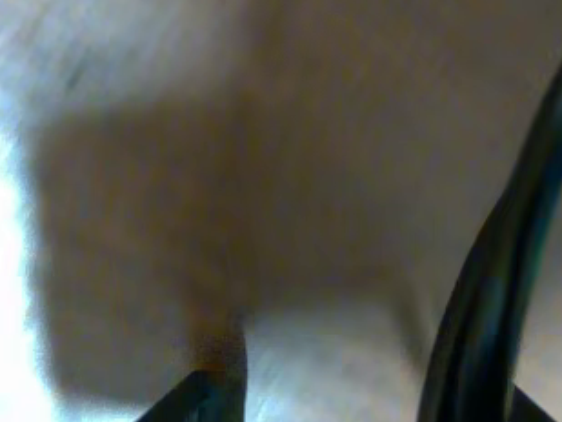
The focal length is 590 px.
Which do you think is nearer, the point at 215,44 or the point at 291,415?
the point at 215,44

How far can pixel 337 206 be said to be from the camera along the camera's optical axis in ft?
0.301

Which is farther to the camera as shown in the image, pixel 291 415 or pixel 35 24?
pixel 291 415

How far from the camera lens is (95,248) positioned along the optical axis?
9.0cm

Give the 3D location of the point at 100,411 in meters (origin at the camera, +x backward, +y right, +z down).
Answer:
(-0.098, -0.028, 0.032)

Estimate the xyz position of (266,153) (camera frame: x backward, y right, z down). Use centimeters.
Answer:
(-8.8, -0.2, -0.8)

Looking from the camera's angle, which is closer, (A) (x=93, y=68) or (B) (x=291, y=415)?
(A) (x=93, y=68)

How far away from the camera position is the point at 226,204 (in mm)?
90

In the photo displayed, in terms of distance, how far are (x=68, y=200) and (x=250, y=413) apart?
4.6cm

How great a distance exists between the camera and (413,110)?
8.8 centimetres

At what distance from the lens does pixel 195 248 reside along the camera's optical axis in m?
0.091

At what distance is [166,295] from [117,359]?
1.3cm

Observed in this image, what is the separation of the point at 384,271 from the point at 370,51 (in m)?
0.035

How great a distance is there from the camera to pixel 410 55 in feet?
0.281

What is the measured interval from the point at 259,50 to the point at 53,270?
43 mm

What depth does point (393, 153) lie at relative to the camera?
0.090 m

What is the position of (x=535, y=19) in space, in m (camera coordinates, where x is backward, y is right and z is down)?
(-0.086, 0.039, -0.029)

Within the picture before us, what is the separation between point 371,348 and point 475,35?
54mm

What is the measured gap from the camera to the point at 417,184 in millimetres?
92

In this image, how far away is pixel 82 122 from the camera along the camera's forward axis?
8.4 cm
